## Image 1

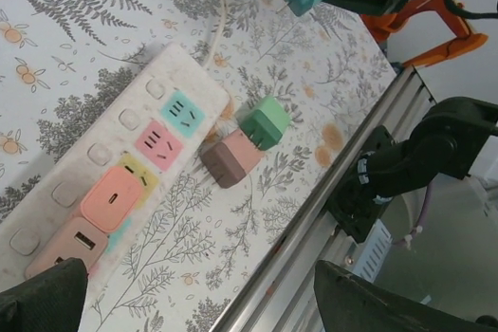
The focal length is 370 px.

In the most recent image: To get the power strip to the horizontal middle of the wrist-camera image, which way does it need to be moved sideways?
Right.
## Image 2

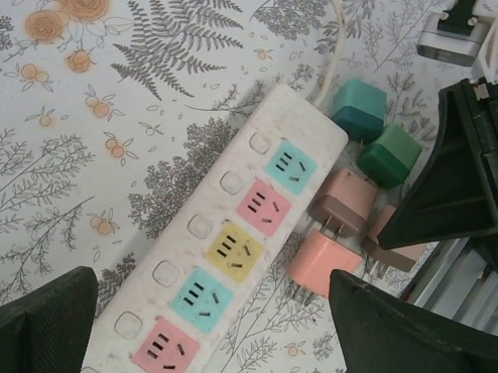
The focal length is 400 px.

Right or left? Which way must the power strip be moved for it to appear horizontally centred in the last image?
Right.
